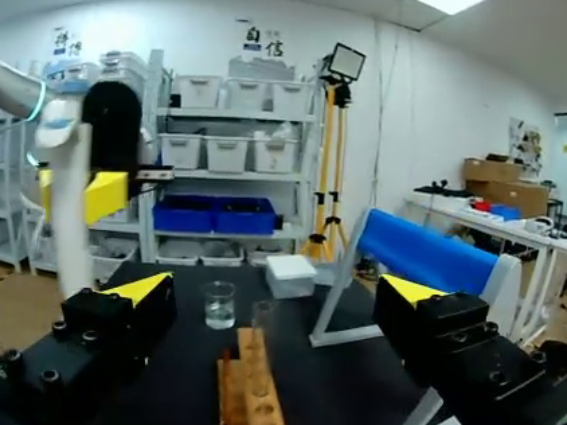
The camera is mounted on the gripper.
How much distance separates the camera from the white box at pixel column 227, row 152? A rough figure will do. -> 6 feet.
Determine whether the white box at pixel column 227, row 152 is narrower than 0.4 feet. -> No.
